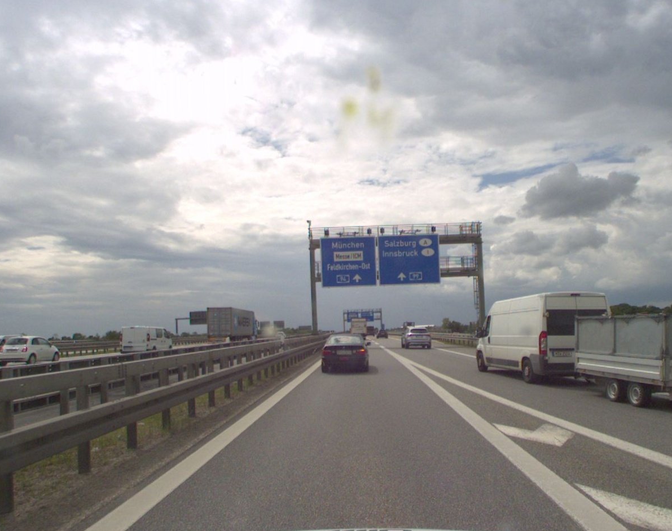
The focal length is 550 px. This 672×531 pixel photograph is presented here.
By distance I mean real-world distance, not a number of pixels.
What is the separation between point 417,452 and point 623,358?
6.25 m

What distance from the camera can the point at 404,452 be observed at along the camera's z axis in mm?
6370

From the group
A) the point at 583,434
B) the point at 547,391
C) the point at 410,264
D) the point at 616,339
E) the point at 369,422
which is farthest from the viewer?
the point at 410,264

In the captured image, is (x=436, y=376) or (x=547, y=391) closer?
(x=547, y=391)

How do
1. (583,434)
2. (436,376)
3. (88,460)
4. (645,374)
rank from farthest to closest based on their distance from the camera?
(436,376) → (645,374) → (583,434) → (88,460)

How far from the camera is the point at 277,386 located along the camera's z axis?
14477 mm

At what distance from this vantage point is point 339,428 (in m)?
8.12

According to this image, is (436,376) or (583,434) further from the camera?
(436,376)

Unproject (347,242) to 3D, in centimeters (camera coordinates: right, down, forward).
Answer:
(107, -189, 4736)

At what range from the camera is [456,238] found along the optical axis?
1884 inches

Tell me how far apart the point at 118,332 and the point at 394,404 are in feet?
85.2

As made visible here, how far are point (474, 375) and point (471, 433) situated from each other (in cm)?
971

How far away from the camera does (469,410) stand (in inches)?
380

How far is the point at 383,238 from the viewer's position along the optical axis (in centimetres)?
4729

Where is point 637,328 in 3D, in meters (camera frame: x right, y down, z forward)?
(5.74, 1.16, 10.05)

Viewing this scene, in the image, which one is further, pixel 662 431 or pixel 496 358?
pixel 496 358

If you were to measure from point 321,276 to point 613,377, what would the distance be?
120 ft

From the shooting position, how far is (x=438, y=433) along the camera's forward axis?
7.56 metres

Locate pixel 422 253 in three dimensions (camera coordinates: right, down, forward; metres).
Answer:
(7.50, -1.00, 47.05)

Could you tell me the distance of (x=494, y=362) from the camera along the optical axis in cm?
1725

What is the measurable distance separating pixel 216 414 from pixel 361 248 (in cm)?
3770

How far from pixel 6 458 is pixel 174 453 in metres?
2.70

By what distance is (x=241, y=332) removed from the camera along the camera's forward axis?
194ft
